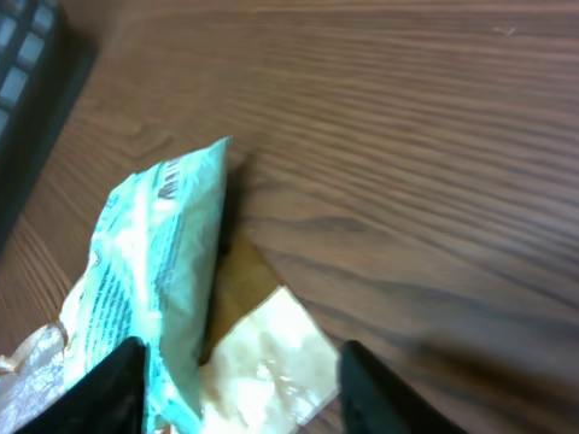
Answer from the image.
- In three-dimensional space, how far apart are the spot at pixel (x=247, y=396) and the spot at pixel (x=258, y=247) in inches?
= 2.5
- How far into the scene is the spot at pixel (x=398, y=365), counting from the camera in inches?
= 5.2
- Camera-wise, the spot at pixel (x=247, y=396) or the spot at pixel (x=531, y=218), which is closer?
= spot at pixel (x=531, y=218)
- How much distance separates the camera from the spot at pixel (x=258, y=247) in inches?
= 7.0
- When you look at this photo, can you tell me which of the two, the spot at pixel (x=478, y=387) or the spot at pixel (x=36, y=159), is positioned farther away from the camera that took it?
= spot at pixel (x=36, y=159)
